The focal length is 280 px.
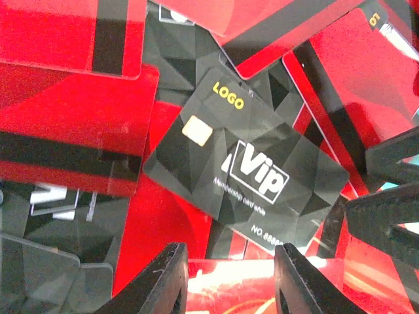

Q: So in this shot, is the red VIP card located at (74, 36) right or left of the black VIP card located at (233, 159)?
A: Left.
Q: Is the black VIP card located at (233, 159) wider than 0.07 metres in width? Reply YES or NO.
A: NO.
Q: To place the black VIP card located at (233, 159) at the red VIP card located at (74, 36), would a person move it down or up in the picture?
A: Up.
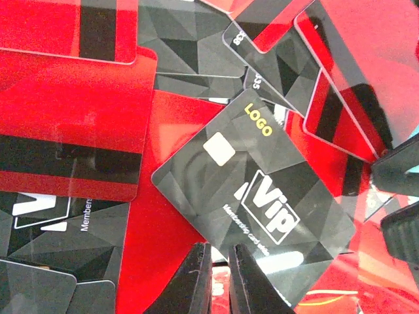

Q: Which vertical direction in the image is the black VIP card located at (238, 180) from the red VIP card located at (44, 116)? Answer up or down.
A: Down.
